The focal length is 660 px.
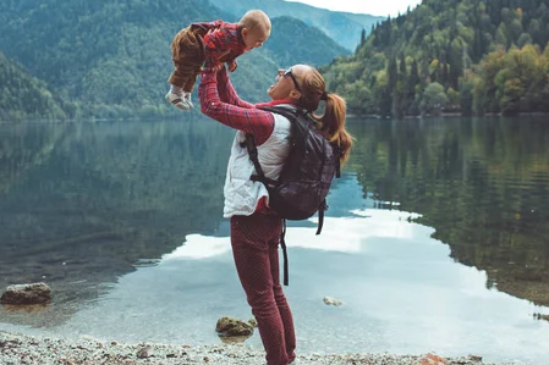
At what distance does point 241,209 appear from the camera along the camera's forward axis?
6045 millimetres

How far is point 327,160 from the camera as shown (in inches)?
245

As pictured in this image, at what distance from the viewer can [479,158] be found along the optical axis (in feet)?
156

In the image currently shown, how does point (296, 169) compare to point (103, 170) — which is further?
point (103, 170)

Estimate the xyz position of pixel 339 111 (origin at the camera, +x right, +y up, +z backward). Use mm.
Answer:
(613, 672, -6210)

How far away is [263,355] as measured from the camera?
966 cm

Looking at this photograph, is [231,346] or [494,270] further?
[494,270]

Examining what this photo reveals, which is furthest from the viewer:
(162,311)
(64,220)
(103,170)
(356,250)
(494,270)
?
(103,170)

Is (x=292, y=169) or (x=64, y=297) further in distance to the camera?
(x=64, y=297)

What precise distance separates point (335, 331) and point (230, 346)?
2136 millimetres

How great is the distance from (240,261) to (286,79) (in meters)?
1.80

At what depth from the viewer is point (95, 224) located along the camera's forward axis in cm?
2502

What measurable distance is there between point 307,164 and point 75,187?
3360cm

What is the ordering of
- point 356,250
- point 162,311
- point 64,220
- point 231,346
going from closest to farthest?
point 231,346 → point 162,311 → point 356,250 → point 64,220

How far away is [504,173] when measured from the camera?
37139mm

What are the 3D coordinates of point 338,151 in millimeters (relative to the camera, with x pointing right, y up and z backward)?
(620, 299, -6400)

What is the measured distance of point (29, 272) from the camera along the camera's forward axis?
17.0 m

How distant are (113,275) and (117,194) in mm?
18162

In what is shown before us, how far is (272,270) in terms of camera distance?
6652 mm

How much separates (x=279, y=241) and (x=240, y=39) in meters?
2.15

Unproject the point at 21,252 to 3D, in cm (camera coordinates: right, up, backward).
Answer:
(-760, -209, -1969)

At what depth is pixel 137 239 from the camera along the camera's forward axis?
21.8 metres

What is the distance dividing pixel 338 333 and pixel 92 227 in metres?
14.8
